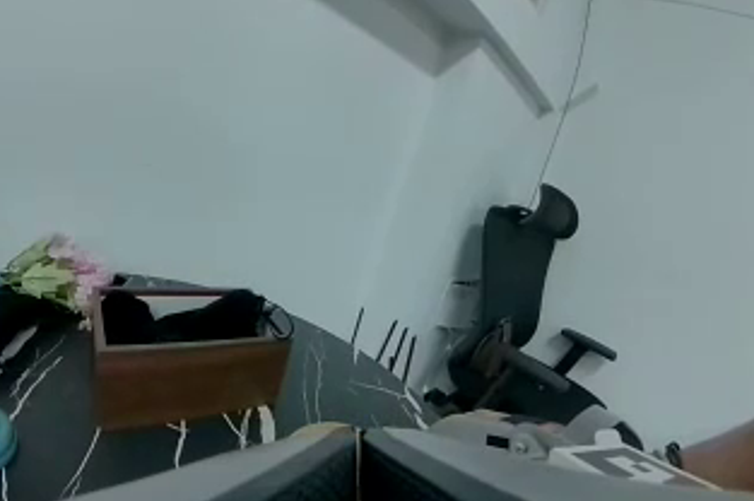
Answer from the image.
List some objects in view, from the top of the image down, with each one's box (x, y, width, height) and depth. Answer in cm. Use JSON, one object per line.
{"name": "black office chair", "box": [426, 185, 191, 239], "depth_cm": 116.0}
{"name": "pink flower bouquet", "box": [0, 234, 113, 84], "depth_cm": 39.0}
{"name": "brown wooden box", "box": [92, 287, 199, 144], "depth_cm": 29.7}
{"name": "black cloth", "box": [101, 289, 178, 55], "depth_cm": 40.1}

